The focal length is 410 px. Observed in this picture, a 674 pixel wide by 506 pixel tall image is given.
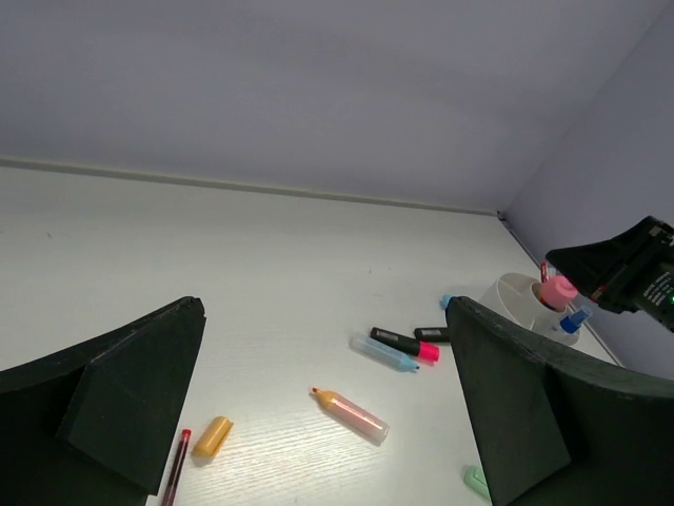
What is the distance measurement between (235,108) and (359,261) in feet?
1.068

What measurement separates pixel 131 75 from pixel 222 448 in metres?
0.518

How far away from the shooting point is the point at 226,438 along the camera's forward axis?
1.401 ft

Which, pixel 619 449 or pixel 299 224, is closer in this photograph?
pixel 619 449

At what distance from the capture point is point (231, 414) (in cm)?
44.6

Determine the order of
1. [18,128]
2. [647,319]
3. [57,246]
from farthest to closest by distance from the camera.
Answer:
[647,319], [18,128], [57,246]

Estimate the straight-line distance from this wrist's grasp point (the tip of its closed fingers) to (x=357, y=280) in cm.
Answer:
52.8

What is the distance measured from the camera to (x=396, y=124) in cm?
78.5

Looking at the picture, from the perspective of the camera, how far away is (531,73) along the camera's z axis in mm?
793

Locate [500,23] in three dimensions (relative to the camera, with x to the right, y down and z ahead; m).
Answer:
(0.276, -0.403, 0.700)

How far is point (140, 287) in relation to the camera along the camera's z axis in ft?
1.700

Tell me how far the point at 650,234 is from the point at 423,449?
33.9 centimetres

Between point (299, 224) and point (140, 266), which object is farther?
point (299, 224)

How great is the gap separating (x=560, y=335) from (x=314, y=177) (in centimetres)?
51.1

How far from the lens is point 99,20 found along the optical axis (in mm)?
529

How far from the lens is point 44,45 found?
0.530 m

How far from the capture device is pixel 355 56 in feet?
2.185

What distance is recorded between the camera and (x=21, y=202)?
1.789 ft

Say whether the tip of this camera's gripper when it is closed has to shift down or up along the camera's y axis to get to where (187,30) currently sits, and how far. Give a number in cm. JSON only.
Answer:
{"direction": "up", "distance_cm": 33.3}

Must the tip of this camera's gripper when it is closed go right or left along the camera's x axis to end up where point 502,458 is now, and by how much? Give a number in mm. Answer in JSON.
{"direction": "right", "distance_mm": 47}

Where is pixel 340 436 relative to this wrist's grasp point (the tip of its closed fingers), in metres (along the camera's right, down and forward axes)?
(0.007, 0.188, 0.323)

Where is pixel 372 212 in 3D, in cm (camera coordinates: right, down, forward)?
(6.5, -9.4, 83.9)

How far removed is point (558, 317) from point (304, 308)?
369mm

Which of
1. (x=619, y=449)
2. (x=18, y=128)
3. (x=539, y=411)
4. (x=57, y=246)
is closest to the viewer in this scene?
(x=619, y=449)

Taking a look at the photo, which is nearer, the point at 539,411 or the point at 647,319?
the point at 539,411

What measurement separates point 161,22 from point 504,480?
64.9 centimetres

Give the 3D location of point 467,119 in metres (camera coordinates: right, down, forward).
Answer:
(0.256, -0.281, 0.829)
